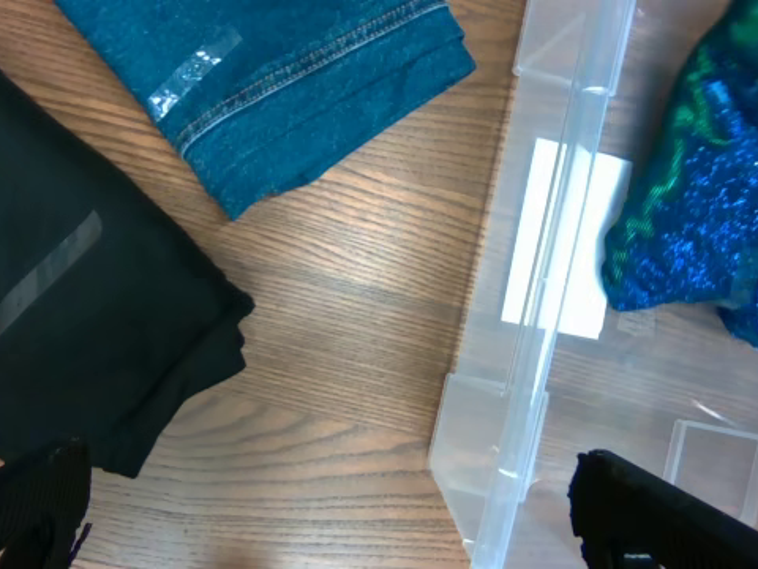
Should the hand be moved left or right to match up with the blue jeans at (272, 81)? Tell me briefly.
The blue jeans at (272, 81) lie to the gripper's left.
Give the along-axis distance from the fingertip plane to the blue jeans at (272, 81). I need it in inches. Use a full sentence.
The forward distance from the fingertips along the approach axis to the blue jeans at (272, 81) is 9.2 inches.
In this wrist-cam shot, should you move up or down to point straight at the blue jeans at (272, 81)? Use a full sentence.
To aim directly at the blue jeans at (272, 81), the end effector must shift, in its own camera frame, up.
